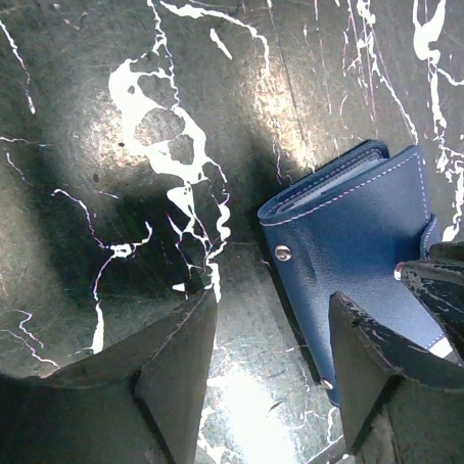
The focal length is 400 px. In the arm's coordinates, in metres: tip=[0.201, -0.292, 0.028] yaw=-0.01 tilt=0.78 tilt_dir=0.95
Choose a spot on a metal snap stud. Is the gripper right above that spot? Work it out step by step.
Metal snap stud: at (281, 252)
Spot straight below the gripper: (248, 286)
Gap right in the picture: about 0.008 m
Gap up in the picture: about 0.016 m
Picture right, in the arm's axes = (cos(yaw), sin(yaw)) = (cos(-0.01), sin(-0.01)) = (1.000, -0.010)
Picture up, in the arm's axes = (-sin(yaw), cos(yaw)) = (0.010, 1.000)
Move = gap right * picture right + gap up * picture up = 0.008 * (1.000, -0.010) + 0.016 * (0.010, 1.000) = (0.008, 0.016) m
Goal = tip + move = (0.201, -0.292) + (0.008, 0.016) = (0.209, -0.276) m
Length of the move = sqrt(0.008^2 + 0.016^2) = 0.018 m
Lined up (within 0.02 m)? 0.018 < 0.02, so yes
